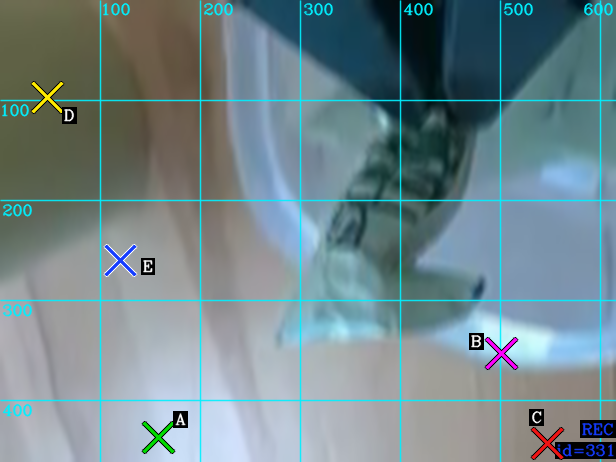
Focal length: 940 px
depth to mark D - 264 mm
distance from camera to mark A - 336 mm
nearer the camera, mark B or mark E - Mark B
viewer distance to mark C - 221 mm
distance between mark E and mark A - 64 mm
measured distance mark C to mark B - 79 mm
